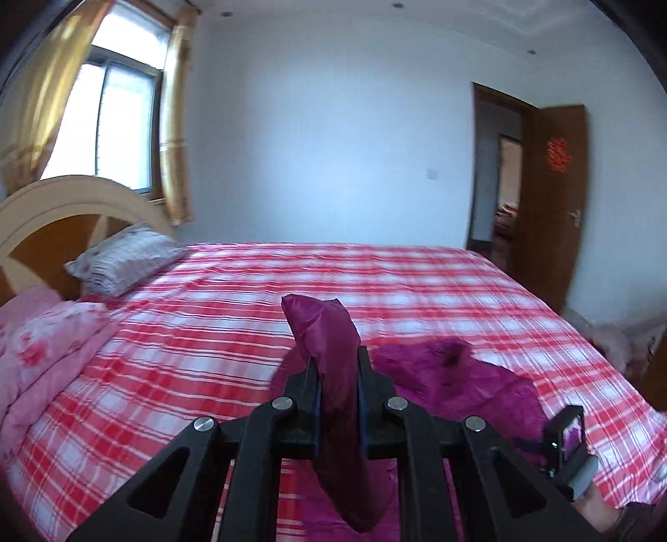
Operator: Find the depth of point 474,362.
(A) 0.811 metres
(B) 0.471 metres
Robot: (B) 0.471 metres
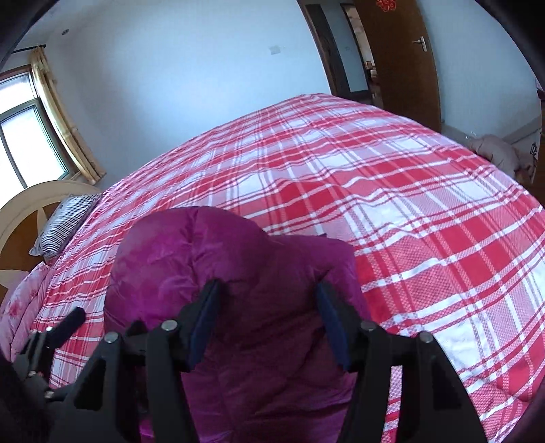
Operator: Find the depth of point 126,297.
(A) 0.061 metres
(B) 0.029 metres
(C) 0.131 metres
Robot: (C) 0.131 metres
